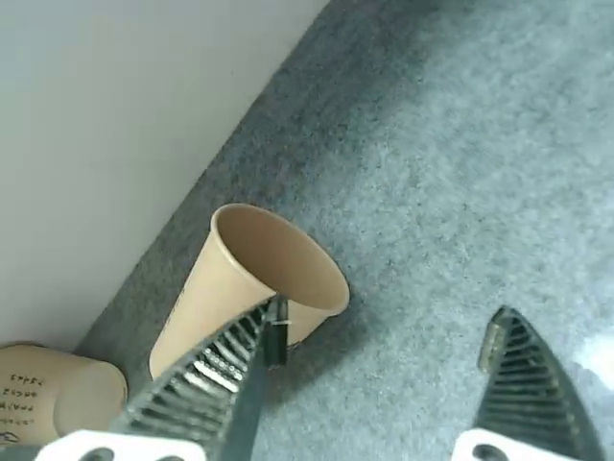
Between the spot at pixel (x=462, y=423) and the wall at (x=116, y=96), the one closer to the camera is the spot at pixel (x=462, y=423).
Looking through the camera, the spot at pixel (x=63, y=380) is about 0.268 metres away.
Checking the spot at pixel (x=349, y=186) against the spot at pixel (x=76, y=367), the farther from the camera turns out to be the spot at pixel (x=76, y=367).
From the viewpoint of this photo, the spot at pixel (x=326, y=127) is 0.260 metres away.
The extra depth of the spot at pixel (x=59, y=384) over the spot at pixel (x=26, y=79) is 0.041 metres.
Between the wall at (x=116, y=96) and the spot at pixel (x=349, y=186), the distance is 0.146 metres.
